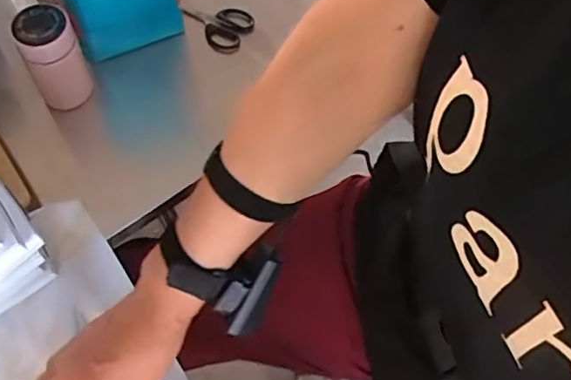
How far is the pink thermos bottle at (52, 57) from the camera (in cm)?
68.3
